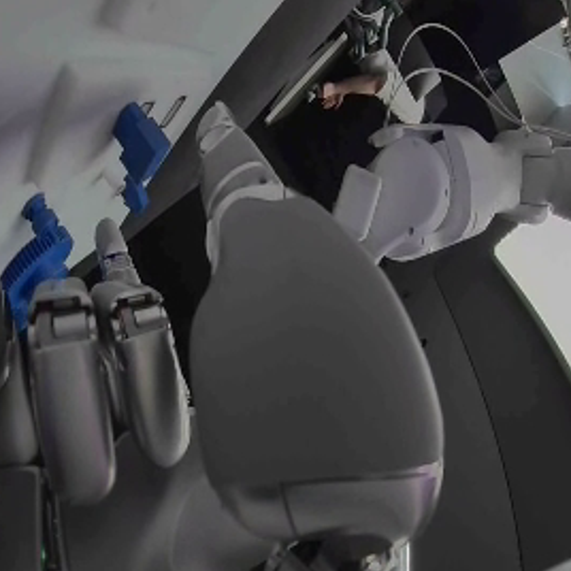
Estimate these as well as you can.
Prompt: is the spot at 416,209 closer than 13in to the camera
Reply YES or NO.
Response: YES

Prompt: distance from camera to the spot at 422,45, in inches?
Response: 42.6in.

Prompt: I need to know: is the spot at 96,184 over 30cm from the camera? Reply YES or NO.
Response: NO

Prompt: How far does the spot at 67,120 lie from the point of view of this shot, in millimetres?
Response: Roughly 74mm from the viewpoint.

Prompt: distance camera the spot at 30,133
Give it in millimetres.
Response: I'd say 67mm.

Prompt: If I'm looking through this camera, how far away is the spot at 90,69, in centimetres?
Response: About 7.0cm.

